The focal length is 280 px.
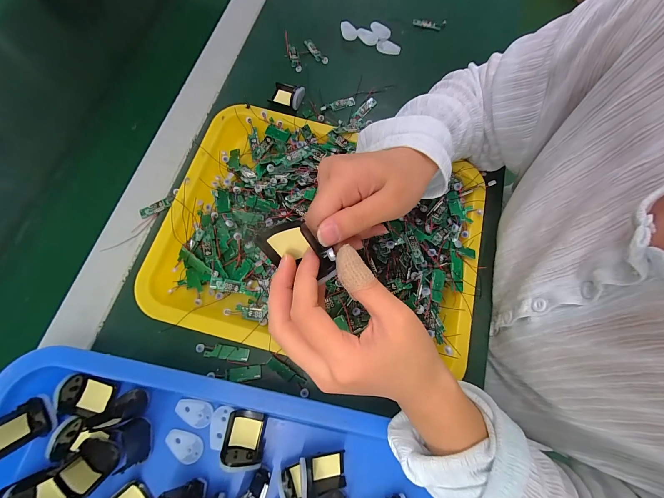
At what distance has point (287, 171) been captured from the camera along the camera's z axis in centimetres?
31.5

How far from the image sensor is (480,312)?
316 millimetres

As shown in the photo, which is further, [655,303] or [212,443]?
[212,443]

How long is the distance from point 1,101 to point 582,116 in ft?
5.687

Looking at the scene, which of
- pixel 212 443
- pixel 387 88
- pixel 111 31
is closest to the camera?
pixel 212 443

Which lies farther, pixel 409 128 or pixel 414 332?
pixel 409 128

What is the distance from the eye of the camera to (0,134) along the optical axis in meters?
1.111

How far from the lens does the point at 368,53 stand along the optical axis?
418 mm

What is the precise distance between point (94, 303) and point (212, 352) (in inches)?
5.30

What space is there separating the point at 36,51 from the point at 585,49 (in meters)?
1.603

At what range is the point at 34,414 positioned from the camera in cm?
24.4

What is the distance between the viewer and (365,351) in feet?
0.499

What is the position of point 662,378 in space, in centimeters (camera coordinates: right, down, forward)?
(18.8, 7.4, 16.0)

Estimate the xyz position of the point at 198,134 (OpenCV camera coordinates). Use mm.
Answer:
(-172, -147, 361)

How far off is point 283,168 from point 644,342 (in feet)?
1.034

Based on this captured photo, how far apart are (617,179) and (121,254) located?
0.434 m

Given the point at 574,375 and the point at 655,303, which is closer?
the point at 655,303

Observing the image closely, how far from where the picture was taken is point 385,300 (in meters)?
0.164

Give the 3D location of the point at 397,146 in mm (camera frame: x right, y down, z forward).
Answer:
(49, -78, 212)

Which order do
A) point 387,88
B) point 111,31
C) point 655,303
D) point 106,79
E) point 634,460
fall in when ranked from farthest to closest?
point 106,79
point 111,31
point 387,88
point 634,460
point 655,303

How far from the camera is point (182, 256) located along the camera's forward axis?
0.297 metres

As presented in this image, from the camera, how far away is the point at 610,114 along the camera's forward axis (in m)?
0.189

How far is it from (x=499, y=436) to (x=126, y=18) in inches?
60.63
